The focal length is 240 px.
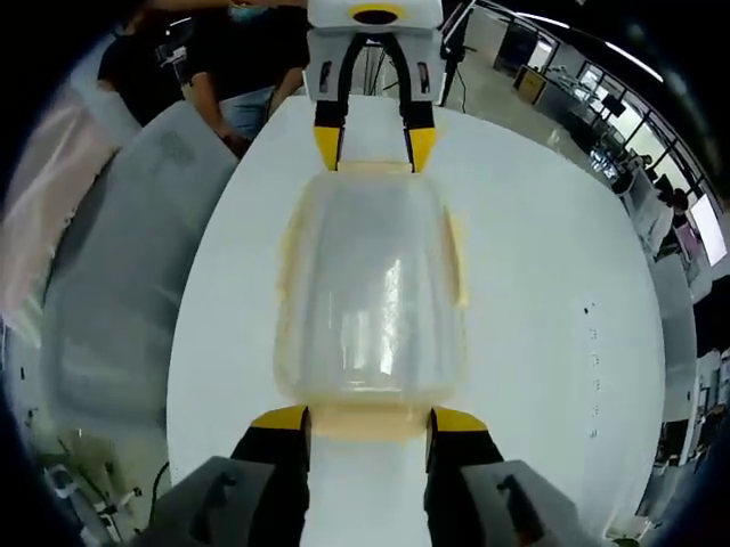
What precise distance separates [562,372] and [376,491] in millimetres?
281

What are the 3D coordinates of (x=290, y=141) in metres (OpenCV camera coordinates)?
(-0.134, -0.264, 0.342)

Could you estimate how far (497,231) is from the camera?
0.303 m

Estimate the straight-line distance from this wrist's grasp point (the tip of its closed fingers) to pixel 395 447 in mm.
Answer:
121

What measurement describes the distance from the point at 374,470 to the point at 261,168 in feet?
1.404

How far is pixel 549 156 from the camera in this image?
437mm

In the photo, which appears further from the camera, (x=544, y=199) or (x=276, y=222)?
(x=544, y=199)

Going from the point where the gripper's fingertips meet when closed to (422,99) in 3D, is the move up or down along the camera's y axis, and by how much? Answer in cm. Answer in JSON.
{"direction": "up", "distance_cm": 19.9}

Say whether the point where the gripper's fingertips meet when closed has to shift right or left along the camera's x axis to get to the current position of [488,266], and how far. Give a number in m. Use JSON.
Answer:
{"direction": "right", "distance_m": 0.145}

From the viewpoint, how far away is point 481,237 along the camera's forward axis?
295 mm

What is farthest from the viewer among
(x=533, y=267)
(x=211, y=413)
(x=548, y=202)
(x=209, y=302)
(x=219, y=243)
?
(x=548, y=202)

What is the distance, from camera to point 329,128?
0.153 m

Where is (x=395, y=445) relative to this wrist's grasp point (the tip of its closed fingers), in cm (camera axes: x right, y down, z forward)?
(1.6, 9.3, 7.3)

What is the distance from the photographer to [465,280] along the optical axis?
269 millimetres

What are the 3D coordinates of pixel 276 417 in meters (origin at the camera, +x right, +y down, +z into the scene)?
(-0.039, 0.053, 0.088)

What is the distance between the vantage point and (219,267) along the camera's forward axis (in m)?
0.251

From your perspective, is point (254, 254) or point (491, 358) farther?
point (254, 254)

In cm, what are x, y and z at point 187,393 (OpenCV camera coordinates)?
(-20.1, 11.2, 19.6)

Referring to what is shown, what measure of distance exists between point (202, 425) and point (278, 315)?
158mm

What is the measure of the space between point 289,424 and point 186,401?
0.212 metres

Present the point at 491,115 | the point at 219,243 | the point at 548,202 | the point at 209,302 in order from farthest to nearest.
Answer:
the point at 491,115, the point at 548,202, the point at 219,243, the point at 209,302

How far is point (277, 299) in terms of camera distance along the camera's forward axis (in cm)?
24.4

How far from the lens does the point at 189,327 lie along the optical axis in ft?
0.729

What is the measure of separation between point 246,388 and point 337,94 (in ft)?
0.900

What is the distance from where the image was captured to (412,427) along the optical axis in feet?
0.354

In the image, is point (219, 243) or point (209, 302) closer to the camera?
point (209, 302)

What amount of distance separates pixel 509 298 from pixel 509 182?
0.789 feet
